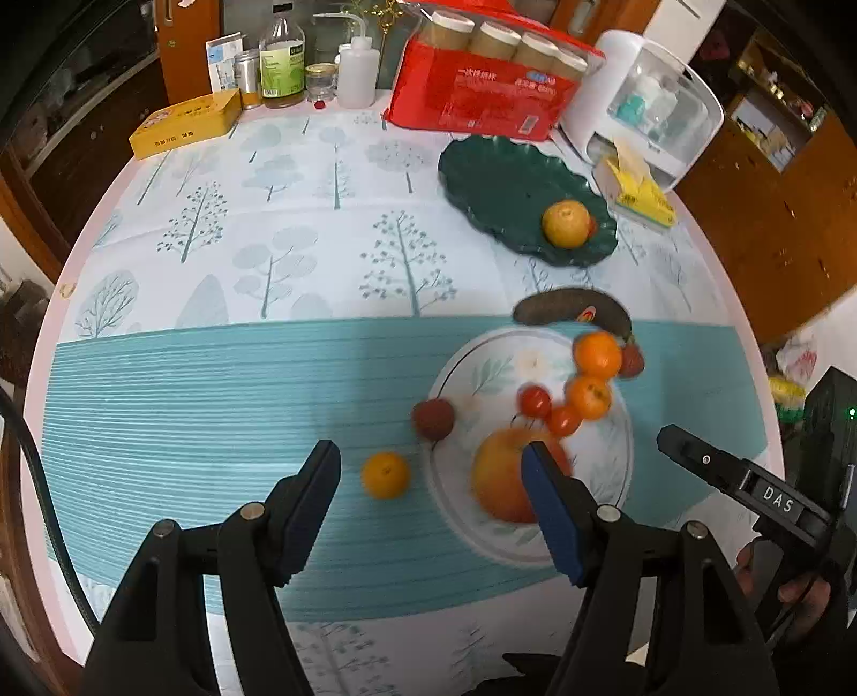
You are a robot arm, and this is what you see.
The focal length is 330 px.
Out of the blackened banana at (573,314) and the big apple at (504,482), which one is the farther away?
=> the blackened banana
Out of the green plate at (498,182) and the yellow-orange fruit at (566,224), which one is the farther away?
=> the green plate
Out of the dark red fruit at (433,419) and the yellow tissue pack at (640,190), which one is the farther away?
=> the yellow tissue pack
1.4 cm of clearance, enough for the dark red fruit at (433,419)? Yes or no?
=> no
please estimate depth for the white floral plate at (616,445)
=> 10.3 in
